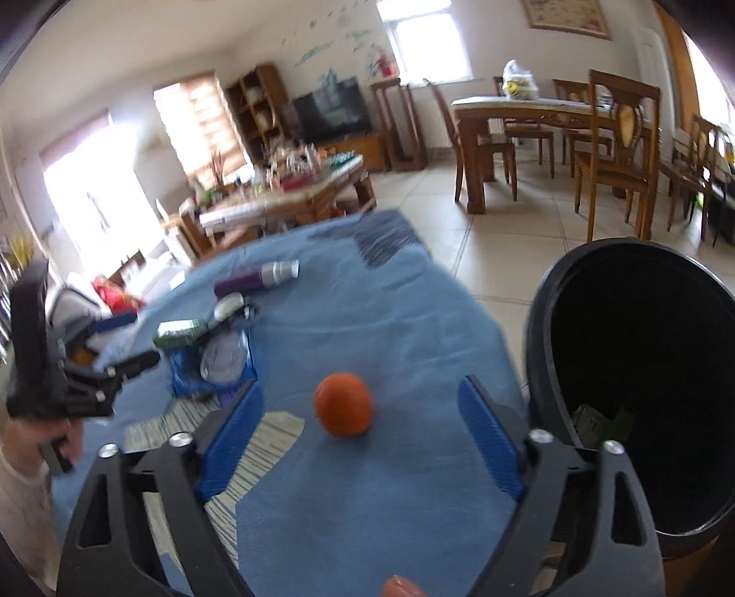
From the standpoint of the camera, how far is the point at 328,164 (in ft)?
6.118

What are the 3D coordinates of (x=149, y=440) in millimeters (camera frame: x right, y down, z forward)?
(-186, 118, 177)

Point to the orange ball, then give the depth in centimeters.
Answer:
(343, 404), 13.4 centimeters

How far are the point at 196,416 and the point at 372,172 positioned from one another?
10.566 feet

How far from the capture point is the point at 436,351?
0.165 m

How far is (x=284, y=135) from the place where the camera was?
10.832 ft

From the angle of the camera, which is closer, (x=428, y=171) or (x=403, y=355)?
(x=403, y=355)

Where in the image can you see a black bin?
[643, 368]

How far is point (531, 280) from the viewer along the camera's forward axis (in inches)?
44.60

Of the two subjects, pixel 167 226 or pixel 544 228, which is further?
pixel 167 226

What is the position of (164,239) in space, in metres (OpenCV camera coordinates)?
(-2.316, -0.805, 2.697)

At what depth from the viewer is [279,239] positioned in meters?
0.372

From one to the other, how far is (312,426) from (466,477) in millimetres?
94

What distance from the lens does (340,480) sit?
12.6cm

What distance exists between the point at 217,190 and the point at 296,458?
11.790 ft

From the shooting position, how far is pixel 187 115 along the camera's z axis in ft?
8.712

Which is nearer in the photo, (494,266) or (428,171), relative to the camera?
(494,266)

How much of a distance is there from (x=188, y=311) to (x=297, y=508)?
0.297 m

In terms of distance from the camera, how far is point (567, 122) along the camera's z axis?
95.5cm
